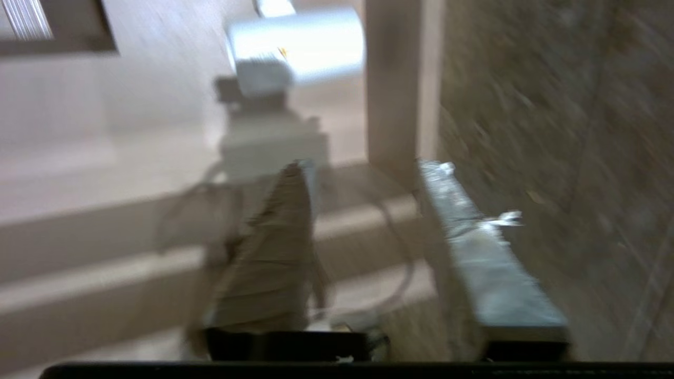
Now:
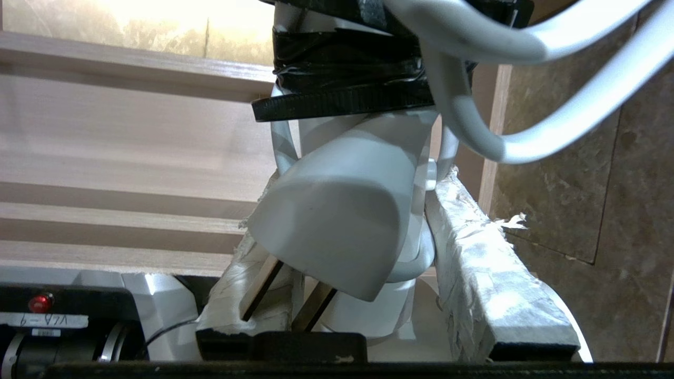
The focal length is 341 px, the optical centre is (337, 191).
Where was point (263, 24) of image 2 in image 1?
out of view
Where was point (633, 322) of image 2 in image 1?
[616, 282]
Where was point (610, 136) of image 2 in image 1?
[595, 29]
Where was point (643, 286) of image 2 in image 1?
[633, 243]
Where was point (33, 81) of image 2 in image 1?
out of view
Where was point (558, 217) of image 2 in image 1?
[519, 145]
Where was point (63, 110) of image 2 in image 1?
out of view
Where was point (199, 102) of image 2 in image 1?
out of view
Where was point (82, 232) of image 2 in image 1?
out of view
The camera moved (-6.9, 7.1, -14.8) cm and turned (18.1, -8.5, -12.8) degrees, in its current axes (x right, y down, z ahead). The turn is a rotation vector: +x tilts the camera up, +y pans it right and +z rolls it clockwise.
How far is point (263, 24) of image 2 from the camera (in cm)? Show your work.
Match in image 1: out of view, so can't triangulate
Depth ≈ 72.8 cm
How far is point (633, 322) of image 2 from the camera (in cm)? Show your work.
Match in image 1: (616, 282)
Lens distortion: small
Corrected for the turn = (616, 282) rotated by (-18.1, 8.5, 12.8) degrees = (734, 538)
Parallax in y = 538 - 322 = 216 px
Pixels from centre = 538 - 191 = 347 px
Depth = (focal length · move down - pixels from centre · move ahead) / parallax = (341 · 7.1 - 347 · (-14.8)) / 216 = (2421.1 - (-5135.6)) / 216 = 7556.7 / 216 = 35.0 cm
